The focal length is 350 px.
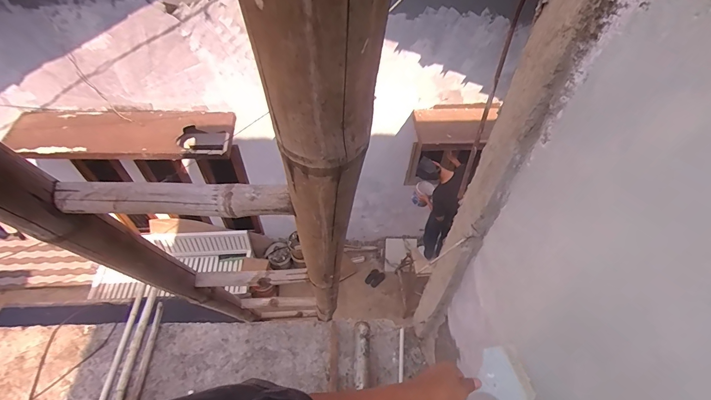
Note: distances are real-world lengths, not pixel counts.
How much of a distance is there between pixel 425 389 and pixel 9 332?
1915 mm

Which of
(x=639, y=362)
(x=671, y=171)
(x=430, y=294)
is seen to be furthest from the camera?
(x=430, y=294)

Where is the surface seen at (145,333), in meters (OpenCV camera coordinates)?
(-0.898, 0.570, 1.509)

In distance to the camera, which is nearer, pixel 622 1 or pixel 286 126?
pixel 286 126

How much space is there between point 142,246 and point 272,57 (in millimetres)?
537

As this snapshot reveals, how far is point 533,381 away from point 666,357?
27.6 centimetres

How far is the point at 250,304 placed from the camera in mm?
1245

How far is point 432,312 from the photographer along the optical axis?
1269 mm

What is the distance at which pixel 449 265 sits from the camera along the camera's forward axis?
102.0 cm

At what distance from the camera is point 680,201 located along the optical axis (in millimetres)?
365

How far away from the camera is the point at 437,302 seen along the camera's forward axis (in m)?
1.191

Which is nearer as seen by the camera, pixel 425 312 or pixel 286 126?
pixel 286 126

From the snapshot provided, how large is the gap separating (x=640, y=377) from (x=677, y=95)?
322 mm

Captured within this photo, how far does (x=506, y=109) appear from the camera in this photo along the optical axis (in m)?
0.656

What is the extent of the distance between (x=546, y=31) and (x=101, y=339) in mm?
1893

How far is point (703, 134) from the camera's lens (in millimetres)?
341

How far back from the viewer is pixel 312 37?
0.140m

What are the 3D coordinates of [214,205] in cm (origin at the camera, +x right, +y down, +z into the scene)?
(-15.2, 0.6, 37.9)

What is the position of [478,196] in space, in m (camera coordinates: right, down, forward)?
(0.280, -0.009, 0.802)

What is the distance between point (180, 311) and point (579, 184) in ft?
5.629

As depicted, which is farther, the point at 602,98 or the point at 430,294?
the point at 430,294

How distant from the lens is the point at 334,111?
18.9 centimetres

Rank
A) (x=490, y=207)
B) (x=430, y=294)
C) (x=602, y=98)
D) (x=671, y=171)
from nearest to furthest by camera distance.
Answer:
1. (x=671, y=171)
2. (x=602, y=98)
3. (x=490, y=207)
4. (x=430, y=294)
